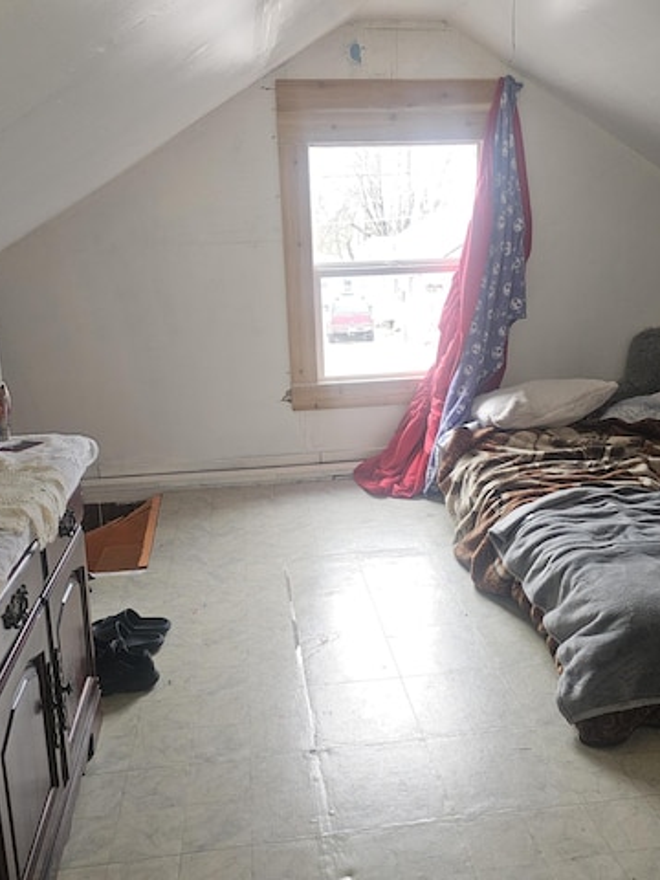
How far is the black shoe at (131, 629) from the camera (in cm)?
272.9
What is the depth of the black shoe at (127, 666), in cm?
249.8
